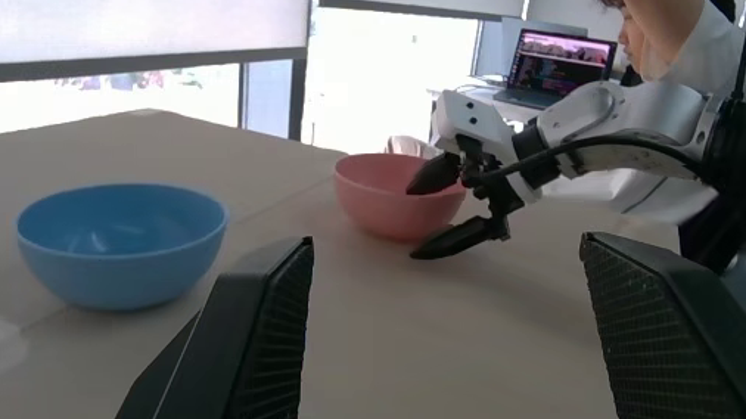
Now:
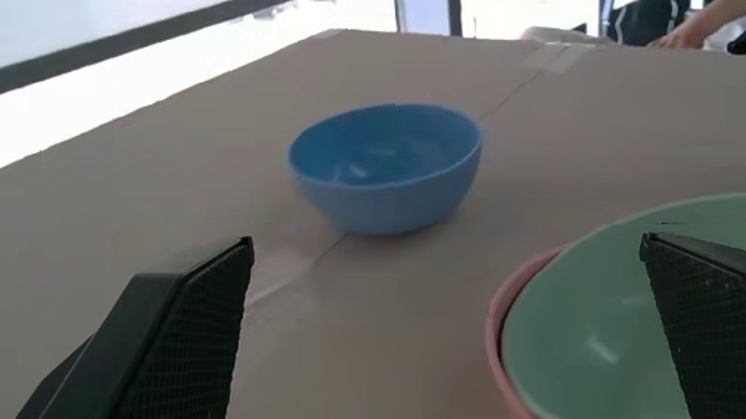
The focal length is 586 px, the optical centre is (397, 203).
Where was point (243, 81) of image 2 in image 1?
[32, 142]
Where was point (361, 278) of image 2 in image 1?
[63, 352]
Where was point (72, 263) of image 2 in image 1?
out of view
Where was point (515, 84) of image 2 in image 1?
[303, 186]
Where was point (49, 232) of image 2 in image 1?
out of view
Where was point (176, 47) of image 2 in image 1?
out of view
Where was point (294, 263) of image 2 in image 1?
out of view
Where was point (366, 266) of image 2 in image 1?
[74, 340]
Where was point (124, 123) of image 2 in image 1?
out of view
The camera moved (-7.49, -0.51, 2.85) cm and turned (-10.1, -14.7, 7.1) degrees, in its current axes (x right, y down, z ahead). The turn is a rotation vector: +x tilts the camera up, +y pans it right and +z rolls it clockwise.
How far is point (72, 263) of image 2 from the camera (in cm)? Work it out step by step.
Match in image 1: out of view, so can't triangulate
Depth ~ 42.8 cm
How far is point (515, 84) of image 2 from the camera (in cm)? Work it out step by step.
Match in image 1: (303, 186)
Lens distortion: small
With the camera's turn undone = (303, 186) rotated by (10.1, 14.7, -7.1) degrees = (446, 84)
Disparity in x = 446 - 515 = -69 px
Pixels from centre = 446 - 397 = 49 px
Depth = (focal length * move right - pixels from centre * move ahead) / disparity = (586 * (-7.49) - 49 * 2.85) / (-69) = (-4389.14 - 139.65) / (-69) = -4528.79 / (-69) = 65.6 cm
